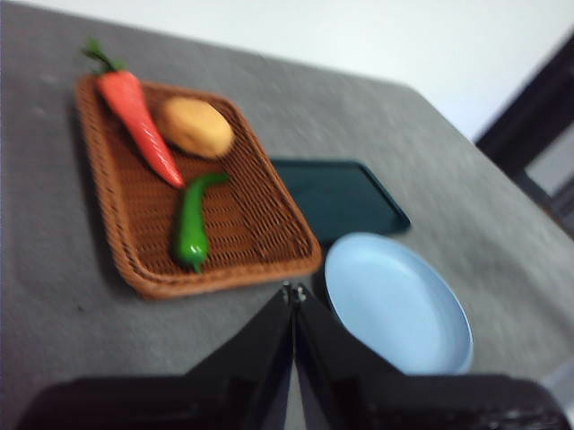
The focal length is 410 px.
Looking at this image, which object is farther from the gripper's fingertips: the blue plate seen at (x=395, y=305) or the brown wicker basket seen at (x=270, y=236)? the blue plate
Is it the long green pepper or the rounded orange-yellow fruit seen at (x=198, y=125) that is farther from the gripper's fingertips? the rounded orange-yellow fruit
From the camera's view, is my hand to the right of the red-orange carrot? Answer yes or no. yes
Toward the brown wicker basket seen at (x=270, y=236), does the red-orange carrot need to move up or down in the image? down
